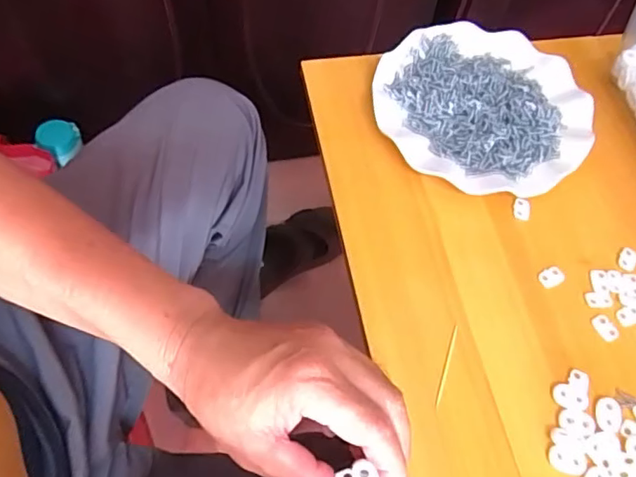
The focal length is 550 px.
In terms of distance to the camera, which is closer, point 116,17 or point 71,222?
point 71,222

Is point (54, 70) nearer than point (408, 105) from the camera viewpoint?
No

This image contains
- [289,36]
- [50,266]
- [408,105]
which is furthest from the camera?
[289,36]

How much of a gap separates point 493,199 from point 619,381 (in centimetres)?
15.8

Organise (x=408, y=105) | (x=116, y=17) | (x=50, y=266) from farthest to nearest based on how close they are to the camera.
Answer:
1. (x=116, y=17)
2. (x=408, y=105)
3. (x=50, y=266)

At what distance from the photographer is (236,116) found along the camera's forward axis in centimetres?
52.1

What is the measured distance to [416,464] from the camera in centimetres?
35.7

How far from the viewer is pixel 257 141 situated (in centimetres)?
54.4

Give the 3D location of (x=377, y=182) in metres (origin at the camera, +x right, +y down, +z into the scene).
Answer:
(0.049, -0.047, 0.458)

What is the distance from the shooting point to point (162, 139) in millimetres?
493

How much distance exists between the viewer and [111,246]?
337 millimetres

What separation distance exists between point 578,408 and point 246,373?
22.6cm

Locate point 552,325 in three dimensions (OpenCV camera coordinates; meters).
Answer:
(0.169, 0.063, 0.397)

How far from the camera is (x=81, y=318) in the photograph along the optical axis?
31.9 cm

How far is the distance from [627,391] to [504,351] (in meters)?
0.08

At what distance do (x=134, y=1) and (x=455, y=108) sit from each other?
450 millimetres

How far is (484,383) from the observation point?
374 mm

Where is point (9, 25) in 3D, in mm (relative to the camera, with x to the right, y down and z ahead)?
(-384, -265, 689)

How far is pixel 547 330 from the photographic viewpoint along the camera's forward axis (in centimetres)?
39.6

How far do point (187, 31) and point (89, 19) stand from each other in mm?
122

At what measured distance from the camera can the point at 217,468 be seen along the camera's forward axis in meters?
0.48

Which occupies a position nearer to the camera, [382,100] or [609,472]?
[609,472]

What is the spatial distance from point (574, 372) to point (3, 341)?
1.336 feet
